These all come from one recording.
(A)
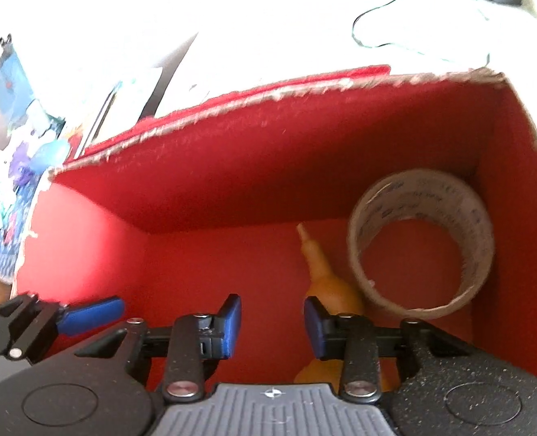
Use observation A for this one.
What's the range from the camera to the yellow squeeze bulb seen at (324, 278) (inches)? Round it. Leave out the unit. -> 6
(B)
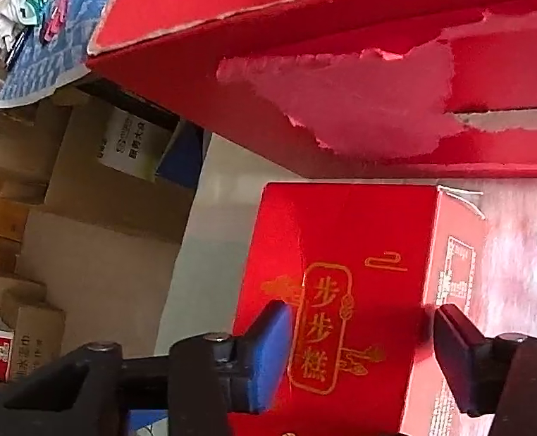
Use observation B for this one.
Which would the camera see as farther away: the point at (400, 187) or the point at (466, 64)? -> point at (400, 187)
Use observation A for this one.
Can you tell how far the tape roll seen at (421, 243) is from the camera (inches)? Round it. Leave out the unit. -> 7
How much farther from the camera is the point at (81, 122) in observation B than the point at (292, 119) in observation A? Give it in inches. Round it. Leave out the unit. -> 42
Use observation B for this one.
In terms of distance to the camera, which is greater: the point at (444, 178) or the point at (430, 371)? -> point at (444, 178)
